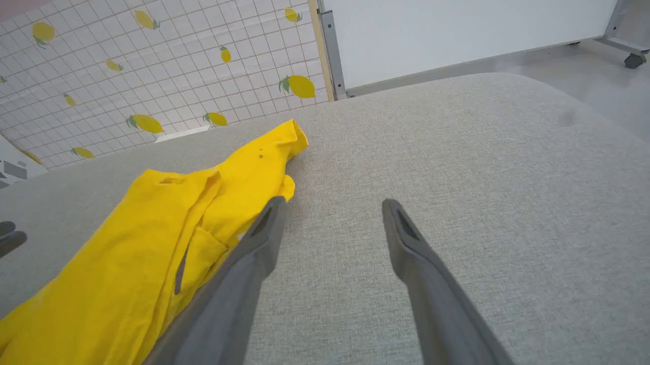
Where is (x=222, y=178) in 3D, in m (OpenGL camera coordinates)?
(-0.088, 0.002, -0.211)

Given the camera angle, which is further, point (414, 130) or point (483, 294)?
point (414, 130)

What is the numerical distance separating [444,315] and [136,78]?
105.3cm

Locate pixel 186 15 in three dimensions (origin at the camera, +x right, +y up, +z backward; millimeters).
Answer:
(-400, 476, -697)

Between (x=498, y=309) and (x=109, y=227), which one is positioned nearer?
(x=498, y=309)

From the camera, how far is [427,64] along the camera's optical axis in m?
1.02

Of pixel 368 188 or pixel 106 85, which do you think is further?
pixel 106 85

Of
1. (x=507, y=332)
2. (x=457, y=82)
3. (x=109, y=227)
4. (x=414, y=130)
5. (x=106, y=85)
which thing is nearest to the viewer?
(x=507, y=332)

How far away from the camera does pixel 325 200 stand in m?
0.24

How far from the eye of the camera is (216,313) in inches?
2.38

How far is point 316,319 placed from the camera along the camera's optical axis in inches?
6.55

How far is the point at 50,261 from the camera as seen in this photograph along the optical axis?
9.93 inches

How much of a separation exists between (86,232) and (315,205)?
10.54 inches

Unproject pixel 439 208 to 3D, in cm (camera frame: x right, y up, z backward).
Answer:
(9.5, -2.2, -20.8)

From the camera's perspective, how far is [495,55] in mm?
1011

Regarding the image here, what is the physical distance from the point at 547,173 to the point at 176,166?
0.42m

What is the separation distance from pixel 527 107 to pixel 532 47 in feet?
3.40

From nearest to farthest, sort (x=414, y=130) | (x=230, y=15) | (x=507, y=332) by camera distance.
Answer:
(x=507, y=332), (x=414, y=130), (x=230, y=15)

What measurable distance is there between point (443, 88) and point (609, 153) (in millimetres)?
207

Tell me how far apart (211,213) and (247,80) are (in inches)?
30.13

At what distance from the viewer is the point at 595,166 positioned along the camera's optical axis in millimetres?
211

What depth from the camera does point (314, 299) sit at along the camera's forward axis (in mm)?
176

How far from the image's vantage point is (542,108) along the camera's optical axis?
0.29m
